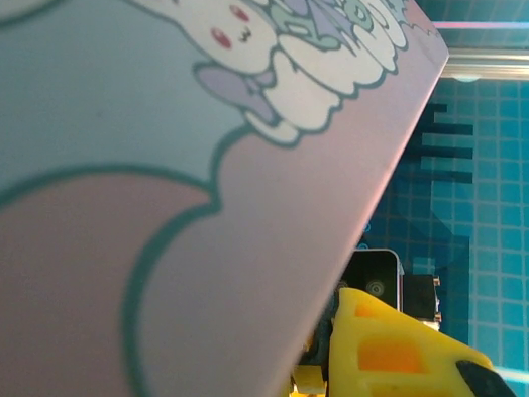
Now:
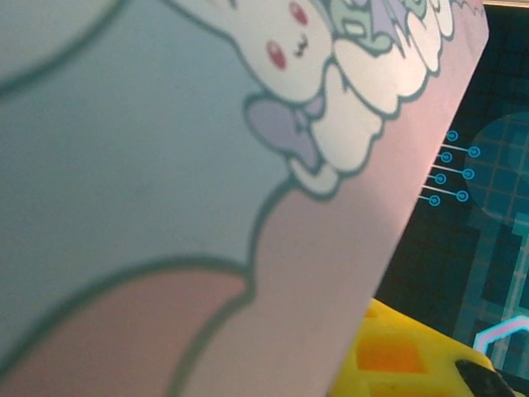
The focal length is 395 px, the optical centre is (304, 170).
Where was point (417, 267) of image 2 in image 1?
hidden
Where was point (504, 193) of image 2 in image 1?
[399, 240]
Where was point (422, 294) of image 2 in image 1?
hidden
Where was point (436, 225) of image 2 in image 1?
hidden
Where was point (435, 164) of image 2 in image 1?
hidden
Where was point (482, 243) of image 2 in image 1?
hidden
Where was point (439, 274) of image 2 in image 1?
hidden
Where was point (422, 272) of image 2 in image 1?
hidden
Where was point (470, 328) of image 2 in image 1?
hidden
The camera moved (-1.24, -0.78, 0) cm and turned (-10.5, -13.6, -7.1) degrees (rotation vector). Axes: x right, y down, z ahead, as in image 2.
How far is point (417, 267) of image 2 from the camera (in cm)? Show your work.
In image 1: hidden, so can't triangulate
Depth: about 63.8 cm
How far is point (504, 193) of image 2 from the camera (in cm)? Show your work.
In image 1: (399, 240)
Lens distortion: small
Corrected for the turn = (399, 240) rotated by (10.5, 13.6, 7.1) degrees = (497, 188)
Disparity in x = 497 - 504 = -7 px, too small to triangulate
Depth: about 61.0 cm
